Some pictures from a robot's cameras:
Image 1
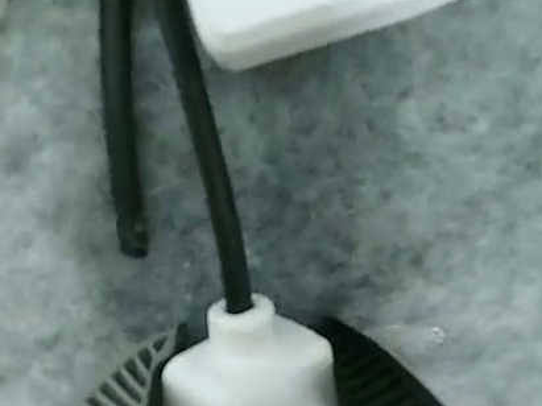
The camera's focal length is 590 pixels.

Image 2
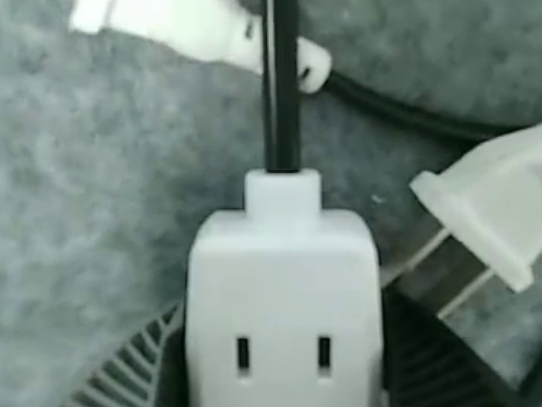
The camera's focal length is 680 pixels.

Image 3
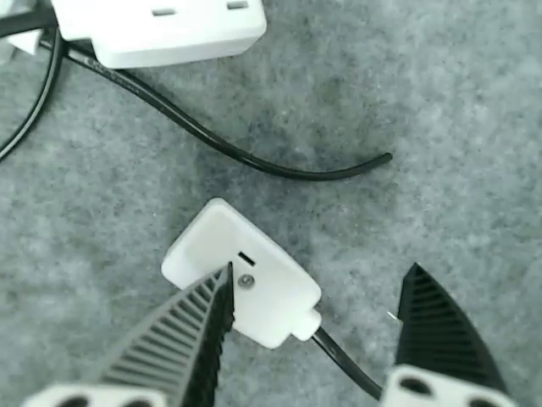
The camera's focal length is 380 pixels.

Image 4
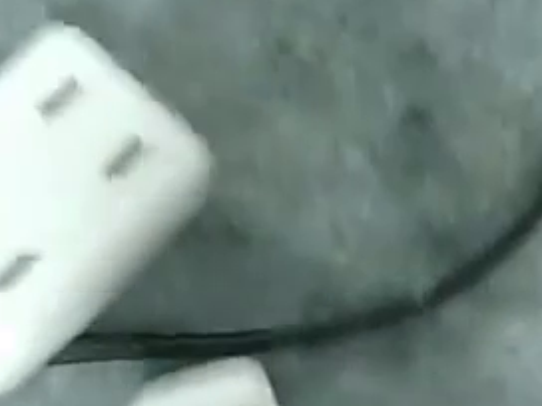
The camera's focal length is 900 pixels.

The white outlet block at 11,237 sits 11.7 cm from the camera.
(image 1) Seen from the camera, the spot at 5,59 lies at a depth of 10.1 cm.
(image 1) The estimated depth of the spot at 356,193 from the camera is 11.1 cm.
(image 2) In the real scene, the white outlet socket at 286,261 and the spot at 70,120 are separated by 4.3 cm, point to point.
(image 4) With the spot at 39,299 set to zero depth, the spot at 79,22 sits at 2.1 cm.
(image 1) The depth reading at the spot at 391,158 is 10.9 cm.
